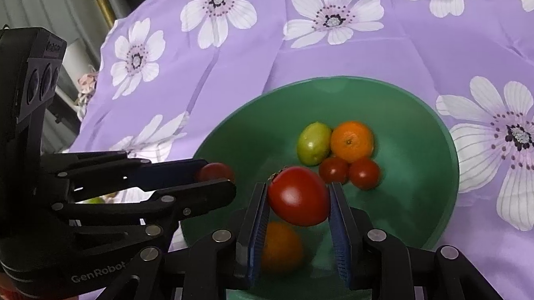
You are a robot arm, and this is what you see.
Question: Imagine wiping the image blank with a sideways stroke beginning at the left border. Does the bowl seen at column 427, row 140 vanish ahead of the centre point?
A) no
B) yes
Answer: A)

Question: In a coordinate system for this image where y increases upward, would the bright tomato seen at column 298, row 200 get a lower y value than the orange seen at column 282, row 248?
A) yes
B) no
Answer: B)

